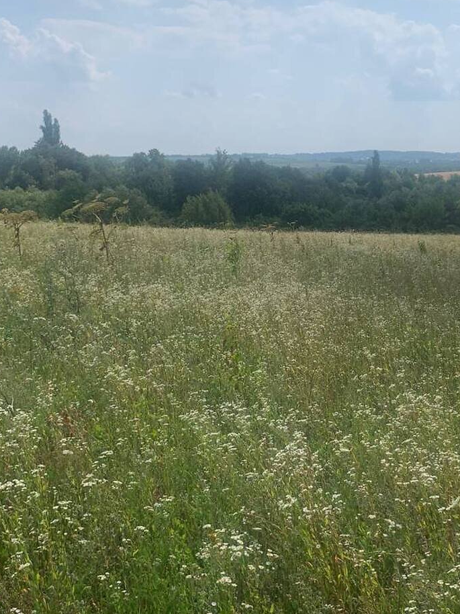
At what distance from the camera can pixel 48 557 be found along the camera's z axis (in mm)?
3625

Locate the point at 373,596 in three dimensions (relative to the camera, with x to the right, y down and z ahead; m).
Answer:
(0.70, 1.41, 3.16)

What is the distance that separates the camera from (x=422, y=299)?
10.2 meters

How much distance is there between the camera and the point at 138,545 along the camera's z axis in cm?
377

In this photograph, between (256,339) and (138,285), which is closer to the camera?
(256,339)

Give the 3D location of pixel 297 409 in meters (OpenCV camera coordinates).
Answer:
(0.60, 0.90, 5.76)

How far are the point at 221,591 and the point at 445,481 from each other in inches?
67.7

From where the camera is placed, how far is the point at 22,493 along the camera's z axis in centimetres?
418

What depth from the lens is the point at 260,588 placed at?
3.34m

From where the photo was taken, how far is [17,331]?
7759 millimetres

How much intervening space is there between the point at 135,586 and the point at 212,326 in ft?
16.0

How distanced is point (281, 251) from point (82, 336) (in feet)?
26.6

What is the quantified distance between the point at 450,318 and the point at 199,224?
863 inches

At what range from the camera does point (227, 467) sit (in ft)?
14.7

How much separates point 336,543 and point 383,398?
264 cm

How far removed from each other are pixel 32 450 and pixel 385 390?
10.7ft

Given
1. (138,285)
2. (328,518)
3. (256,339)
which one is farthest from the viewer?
(138,285)

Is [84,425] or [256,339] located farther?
[256,339]

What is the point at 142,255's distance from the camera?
12.5 m

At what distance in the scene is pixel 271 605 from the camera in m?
3.13

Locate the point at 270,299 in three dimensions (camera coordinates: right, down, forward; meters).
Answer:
(0.59, -0.11, 9.32)

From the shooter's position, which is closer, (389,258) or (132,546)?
(132,546)

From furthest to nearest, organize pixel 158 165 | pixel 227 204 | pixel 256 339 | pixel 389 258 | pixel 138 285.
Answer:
pixel 158 165 → pixel 227 204 → pixel 389 258 → pixel 138 285 → pixel 256 339
